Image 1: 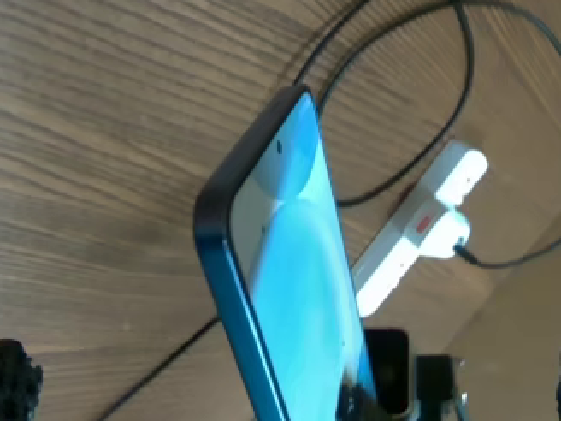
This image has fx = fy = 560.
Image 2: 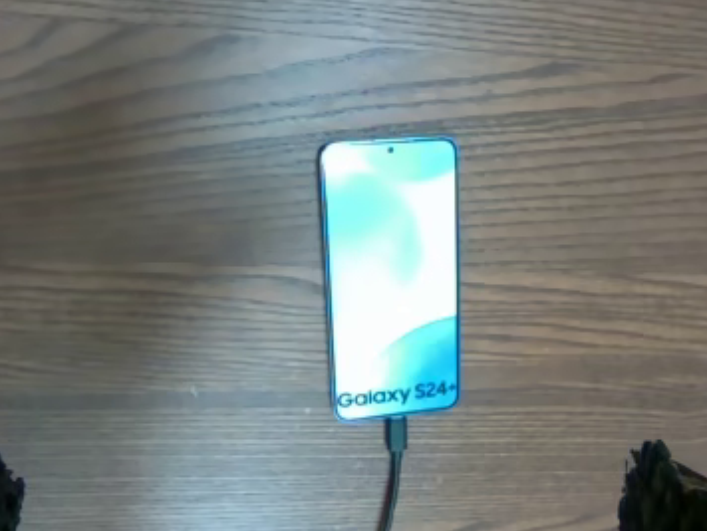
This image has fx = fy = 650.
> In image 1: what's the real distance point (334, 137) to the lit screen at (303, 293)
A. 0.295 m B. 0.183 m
A.
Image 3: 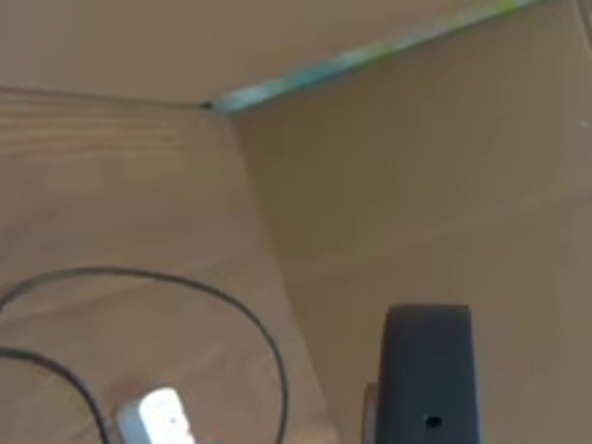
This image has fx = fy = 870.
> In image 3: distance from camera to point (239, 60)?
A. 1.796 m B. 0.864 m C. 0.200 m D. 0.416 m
B.
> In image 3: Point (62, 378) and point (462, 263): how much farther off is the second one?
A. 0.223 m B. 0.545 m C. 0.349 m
C.
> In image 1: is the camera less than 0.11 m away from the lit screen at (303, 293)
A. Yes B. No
B.
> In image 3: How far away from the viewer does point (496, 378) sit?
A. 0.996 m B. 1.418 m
A.
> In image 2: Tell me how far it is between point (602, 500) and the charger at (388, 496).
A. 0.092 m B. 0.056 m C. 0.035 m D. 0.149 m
D.
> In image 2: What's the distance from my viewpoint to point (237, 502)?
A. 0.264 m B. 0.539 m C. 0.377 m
C.
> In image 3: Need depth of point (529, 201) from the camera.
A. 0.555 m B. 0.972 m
B.
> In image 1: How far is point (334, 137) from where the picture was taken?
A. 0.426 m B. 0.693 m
A.
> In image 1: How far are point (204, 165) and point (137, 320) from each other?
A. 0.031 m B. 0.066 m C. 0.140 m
C.
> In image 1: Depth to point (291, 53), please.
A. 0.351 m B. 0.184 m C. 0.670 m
A.
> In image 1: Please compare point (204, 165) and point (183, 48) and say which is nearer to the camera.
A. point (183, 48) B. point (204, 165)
A.
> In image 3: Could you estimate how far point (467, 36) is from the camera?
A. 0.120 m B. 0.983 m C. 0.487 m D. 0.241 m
B.
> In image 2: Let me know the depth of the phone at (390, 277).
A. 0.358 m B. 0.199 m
A.
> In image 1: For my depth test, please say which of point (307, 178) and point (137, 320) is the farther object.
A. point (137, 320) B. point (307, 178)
A.
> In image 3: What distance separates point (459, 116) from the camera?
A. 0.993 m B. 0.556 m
A.
